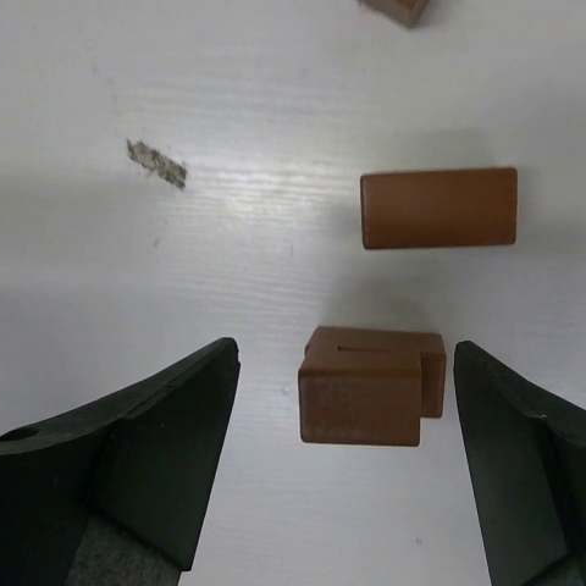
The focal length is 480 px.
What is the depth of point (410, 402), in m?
0.170
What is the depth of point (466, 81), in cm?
20.0
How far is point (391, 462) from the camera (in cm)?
24.2
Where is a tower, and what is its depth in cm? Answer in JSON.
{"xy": [364, 397], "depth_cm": 17.1}
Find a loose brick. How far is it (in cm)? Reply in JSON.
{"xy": [440, 208], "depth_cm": 18.3}
